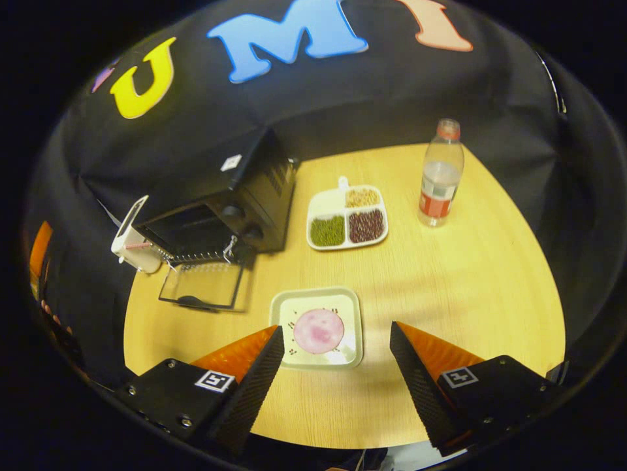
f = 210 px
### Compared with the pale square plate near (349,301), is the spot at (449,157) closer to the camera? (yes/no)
Yes

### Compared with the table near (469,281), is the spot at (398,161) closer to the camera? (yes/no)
No

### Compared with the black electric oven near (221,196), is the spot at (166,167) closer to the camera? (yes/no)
No

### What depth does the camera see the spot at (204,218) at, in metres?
0.351 metres

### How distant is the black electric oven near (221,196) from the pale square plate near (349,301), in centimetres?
26.3 centimetres

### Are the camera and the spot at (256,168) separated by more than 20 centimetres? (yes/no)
Yes

